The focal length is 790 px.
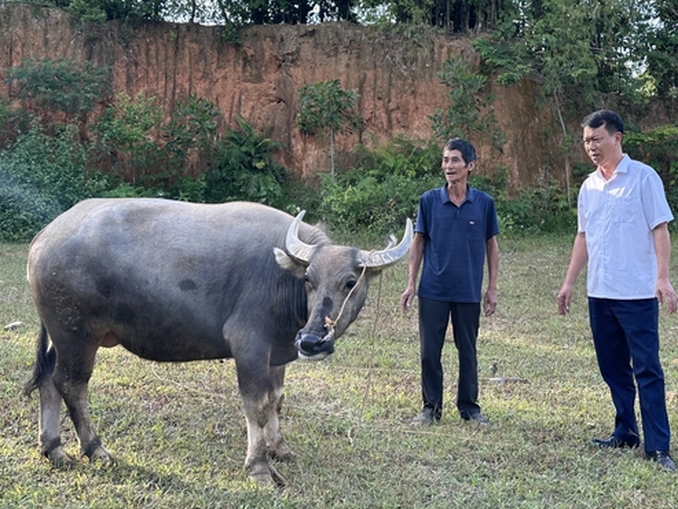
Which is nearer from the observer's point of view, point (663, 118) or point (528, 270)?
point (528, 270)

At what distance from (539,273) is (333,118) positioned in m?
6.64

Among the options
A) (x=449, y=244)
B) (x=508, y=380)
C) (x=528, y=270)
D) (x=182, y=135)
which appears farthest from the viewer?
(x=182, y=135)

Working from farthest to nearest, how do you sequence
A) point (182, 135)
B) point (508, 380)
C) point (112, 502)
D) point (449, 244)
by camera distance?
point (182, 135)
point (508, 380)
point (449, 244)
point (112, 502)

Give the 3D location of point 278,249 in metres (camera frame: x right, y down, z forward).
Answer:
(-0.33, -0.03, 4.36)

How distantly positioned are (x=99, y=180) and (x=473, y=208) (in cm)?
1168

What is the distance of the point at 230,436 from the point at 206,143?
12853mm

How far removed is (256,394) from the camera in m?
4.36

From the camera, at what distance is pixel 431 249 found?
17.6ft

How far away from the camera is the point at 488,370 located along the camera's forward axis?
6.56 meters

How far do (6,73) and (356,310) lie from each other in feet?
48.4

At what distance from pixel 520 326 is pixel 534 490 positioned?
4.18m

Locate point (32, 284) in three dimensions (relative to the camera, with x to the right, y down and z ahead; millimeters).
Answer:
(-1761, 170, 4658)

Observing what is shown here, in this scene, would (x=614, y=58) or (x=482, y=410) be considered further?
(x=614, y=58)

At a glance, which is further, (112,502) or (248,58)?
(248,58)

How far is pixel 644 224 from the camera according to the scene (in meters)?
4.60

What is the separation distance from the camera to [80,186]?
49.8 ft

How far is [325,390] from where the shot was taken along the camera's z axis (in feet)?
19.6

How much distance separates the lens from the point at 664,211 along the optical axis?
453cm

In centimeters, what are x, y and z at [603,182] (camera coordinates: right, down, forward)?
(161, -44, 476)

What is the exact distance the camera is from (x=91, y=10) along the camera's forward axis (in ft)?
54.9

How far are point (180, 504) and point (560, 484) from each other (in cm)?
197

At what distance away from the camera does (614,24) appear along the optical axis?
16.3m
